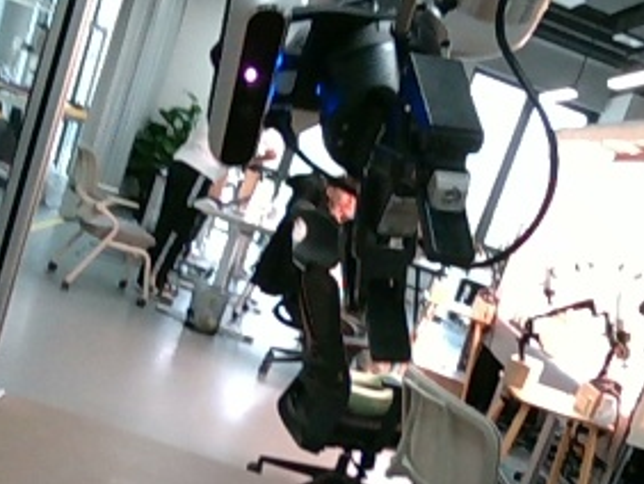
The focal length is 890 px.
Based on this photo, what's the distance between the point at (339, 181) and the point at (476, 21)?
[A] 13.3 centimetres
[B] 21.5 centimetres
A
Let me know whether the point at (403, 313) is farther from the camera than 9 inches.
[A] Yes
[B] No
A
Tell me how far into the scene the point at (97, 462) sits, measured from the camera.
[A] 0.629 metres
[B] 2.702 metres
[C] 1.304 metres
C
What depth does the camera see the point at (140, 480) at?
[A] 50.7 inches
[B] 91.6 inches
A
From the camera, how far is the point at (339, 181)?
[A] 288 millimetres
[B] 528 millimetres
B
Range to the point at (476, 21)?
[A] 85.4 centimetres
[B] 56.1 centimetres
B
